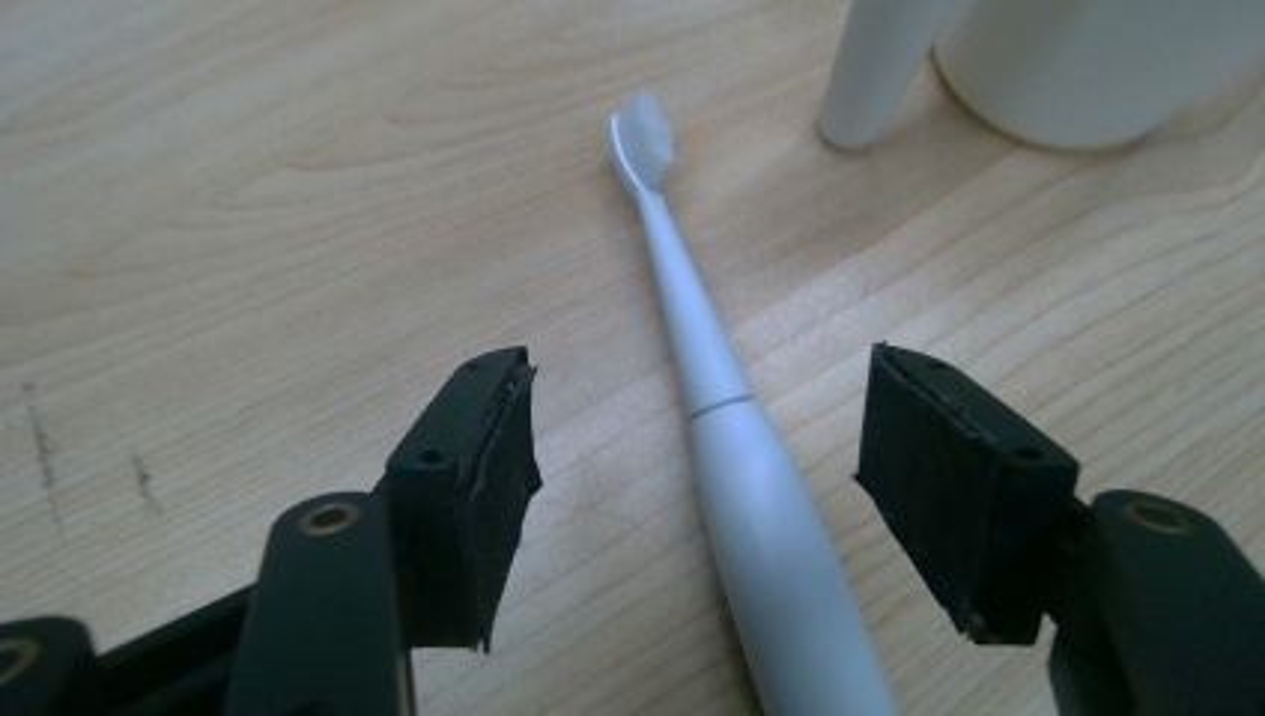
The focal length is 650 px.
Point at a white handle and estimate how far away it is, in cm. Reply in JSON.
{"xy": [792, 604], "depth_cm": 12.5}
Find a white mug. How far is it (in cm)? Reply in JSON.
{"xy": [1072, 70], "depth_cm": 15.0}
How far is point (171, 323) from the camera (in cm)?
16.6
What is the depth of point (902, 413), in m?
0.091
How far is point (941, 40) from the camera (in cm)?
17.5
